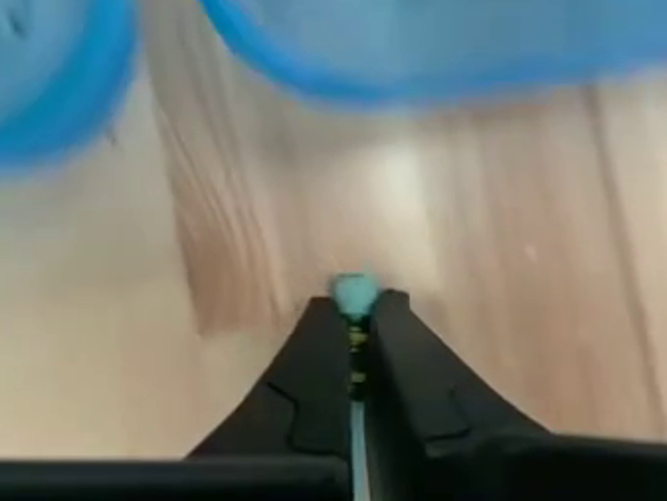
Q: the thin green pen at column 351, row 294 further than 2 inches from cam
Return a boolean.
A: true
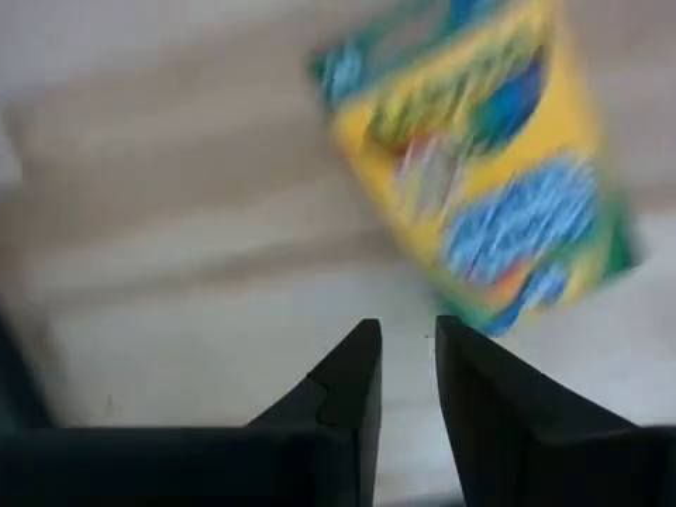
Q: pixel column 648, row 99 further than 20 inches from cam
Return a boolean.
A: false
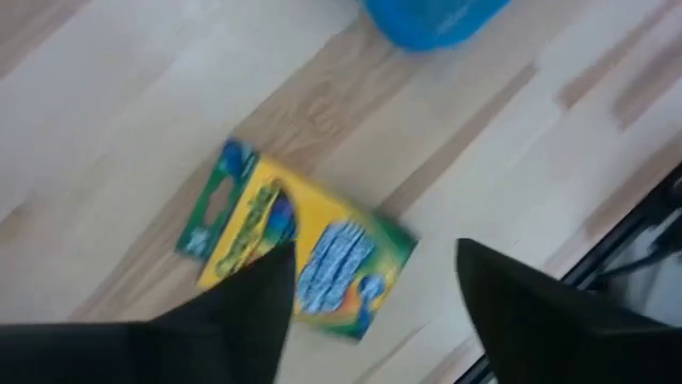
Q: pixel column 285, row 50 further than 4 inches from cam
Return a boolean.
A: true
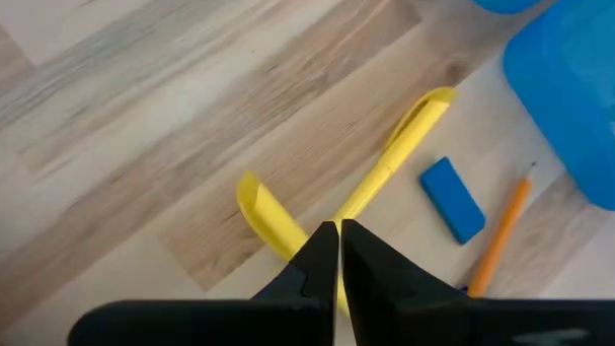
Q: the orange pencil at column 503, row 235 further than 10 inches from cam
Return a boolean.
A: false
